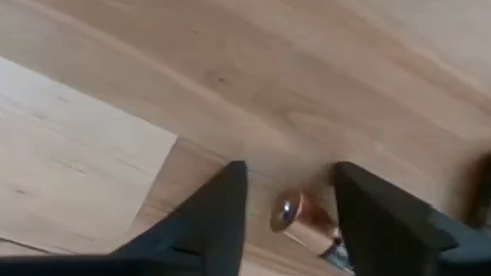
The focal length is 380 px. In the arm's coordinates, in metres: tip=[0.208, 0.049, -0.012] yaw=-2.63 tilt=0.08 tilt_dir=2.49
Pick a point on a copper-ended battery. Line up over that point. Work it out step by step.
Copper-ended battery: at (303, 221)
Going straight down, the gripper lands at: (294, 175)
Error right in the image: about 0.003 m
Error up in the image: about -0.012 m
Image right, in the arm's axes = (cos(yaw), sin(yaw)) = (cos(-2.63), sin(-2.63)) = (-0.872, -0.490)
Image up, in the arm's axes = (-sin(yaw), cos(yaw)) = (0.490, -0.872)
Move = error right * image right + error up * image up = 0.003 * (-0.872, -0.490) + (-0.012) * (0.490, -0.872) = (-0.008, 0.009) m
Target = tip + move = (0.208, 0.049) + (-0.008, 0.009) = (0.200, 0.058) m
Distance to move = sqrt((-0.008)^2 + 0.009^2) = 0.012 m
Lined up before the move (within 0.02 m)? 0.012 < 0.02, so yes
